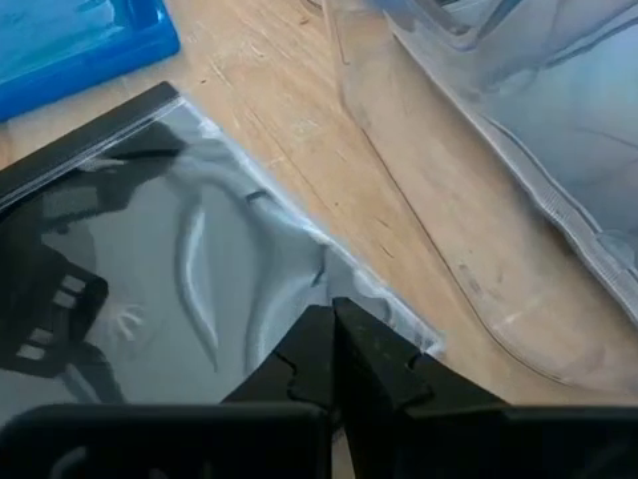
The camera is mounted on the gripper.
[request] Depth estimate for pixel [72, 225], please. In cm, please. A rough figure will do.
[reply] 12 centimetres
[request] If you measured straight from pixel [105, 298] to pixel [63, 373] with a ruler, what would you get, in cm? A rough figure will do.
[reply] 2 centimetres
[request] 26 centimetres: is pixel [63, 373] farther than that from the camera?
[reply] no
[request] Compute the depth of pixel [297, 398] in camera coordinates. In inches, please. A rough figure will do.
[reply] 2 inches
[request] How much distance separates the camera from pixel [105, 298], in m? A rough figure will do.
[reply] 0.12 metres
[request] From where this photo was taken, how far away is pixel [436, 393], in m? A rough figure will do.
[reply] 0.06 metres
